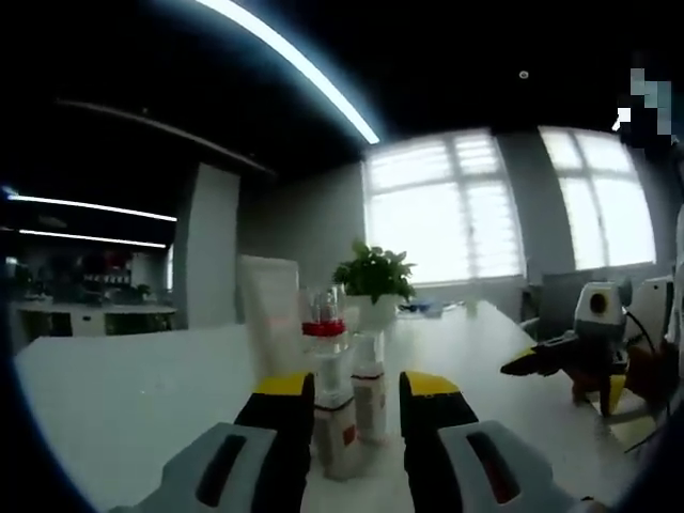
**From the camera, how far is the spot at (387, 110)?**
Estimated at 2.22 m.

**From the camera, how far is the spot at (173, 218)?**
Estimated at 3.23 m.

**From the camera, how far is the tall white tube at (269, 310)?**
Estimated at 0.15 m.

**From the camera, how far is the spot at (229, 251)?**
Estimated at 2.54 m.

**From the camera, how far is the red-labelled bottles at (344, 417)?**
Estimated at 0.14 m.

